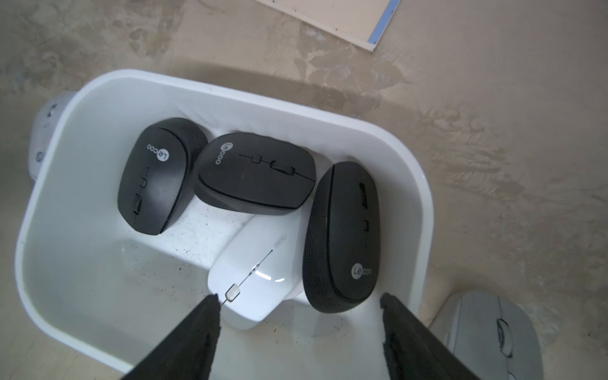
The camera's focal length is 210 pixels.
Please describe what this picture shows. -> The picture shows a white plastic bin holding three black computer mice and a white one, with further mice lying outside it on a worn brownish surface and two dark gripper fingers at the lower edge.
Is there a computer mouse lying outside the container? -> Yes, a grey computer mouse lies outside the container at the lower right.
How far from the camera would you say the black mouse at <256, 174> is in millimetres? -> The black mouse at <256, 174> appears at a camera distance of 150 millimetres.
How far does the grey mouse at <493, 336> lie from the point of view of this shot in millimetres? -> Along the camera's viewing axis, the grey mouse at <493, 336> is 139 millimetres out.
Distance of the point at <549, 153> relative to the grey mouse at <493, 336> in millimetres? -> Between the grey mouse at <493, 336> and the point at <549, 153>, the distance is 143 millimetres.
